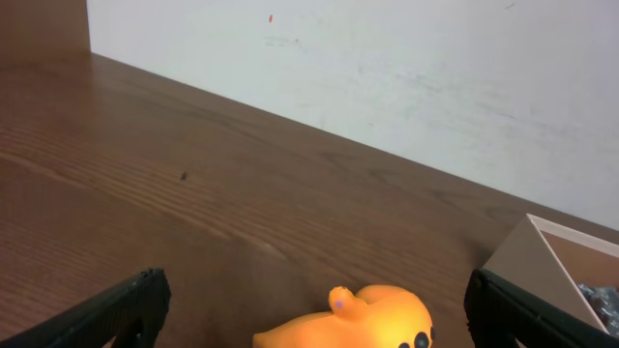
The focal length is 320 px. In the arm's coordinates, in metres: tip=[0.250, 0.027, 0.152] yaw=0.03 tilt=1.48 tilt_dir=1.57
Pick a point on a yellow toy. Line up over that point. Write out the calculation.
Yellow toy: at (379, 319)
Where the gripper would land: below the picture
Offset right in the picture ≈ 0.078 m
Offset up in the picture ≈ 0.067 m
Picture right, in the arm's axes = (cos(yaw), sin(yaw)) = (cos(0.03), sin(0.03)) = (1.000, 0.030)
Picture up, in the arm's axes = (-sin(yaw), cos(yaw)) = (-0.030, 1.000)
Move = offset right · picture right + offset up · picture up = 0.078 · (1.000, 0.030) + 0.067 · (-0.030, 1.000) = (0.076, 0.069) m
Target = tip + move = (0.250, 0.027) + (0.076, 0.069) = (0.326, 0.096) m
Distance to move = √(0.076² + 0.069²) = 0.103 m
Lined up to begin with (within 0.02 m)? 0.103 ≥ 0.02, so no
